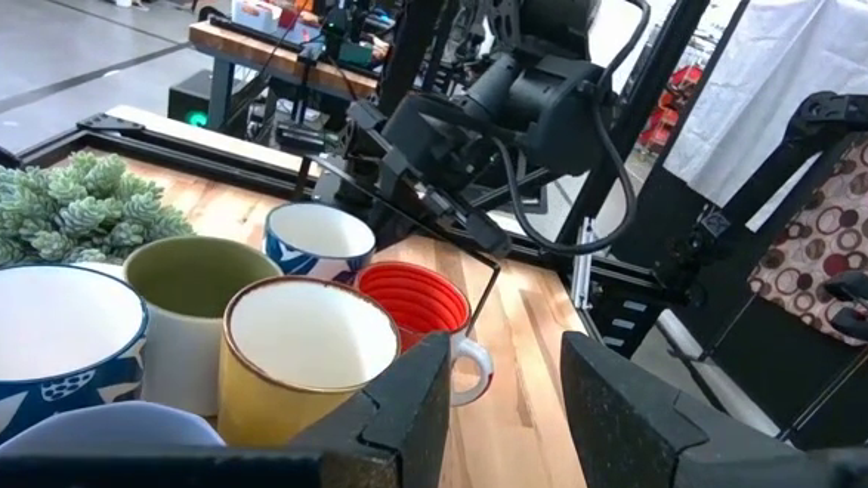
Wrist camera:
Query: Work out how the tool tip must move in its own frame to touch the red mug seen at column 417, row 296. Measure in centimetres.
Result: 5.1 centimetres left, 9.3 centimetres down and 25.1 centimetres forward
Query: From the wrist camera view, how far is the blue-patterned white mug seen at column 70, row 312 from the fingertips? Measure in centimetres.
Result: Around 23.6 centimetres
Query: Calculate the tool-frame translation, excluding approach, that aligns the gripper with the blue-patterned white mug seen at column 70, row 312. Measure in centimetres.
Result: 20.4 centimetres left and 4.3 centimetres down
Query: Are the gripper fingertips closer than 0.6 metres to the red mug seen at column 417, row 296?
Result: Yep
